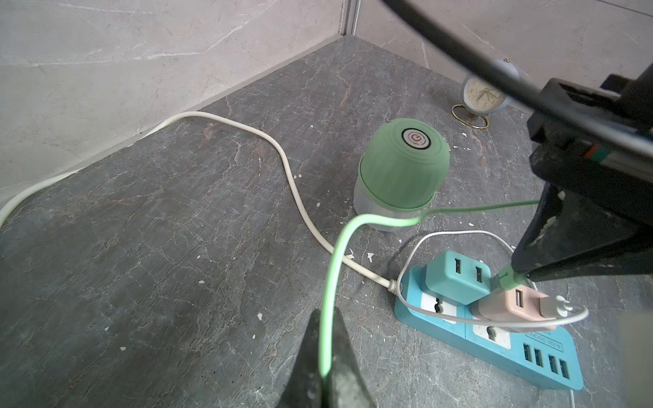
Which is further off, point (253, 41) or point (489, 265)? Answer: Point (253, 41)
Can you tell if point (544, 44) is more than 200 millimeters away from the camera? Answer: Yep
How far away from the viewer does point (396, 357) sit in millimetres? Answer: 216 millimeters
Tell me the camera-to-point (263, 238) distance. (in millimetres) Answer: 268 millimeters
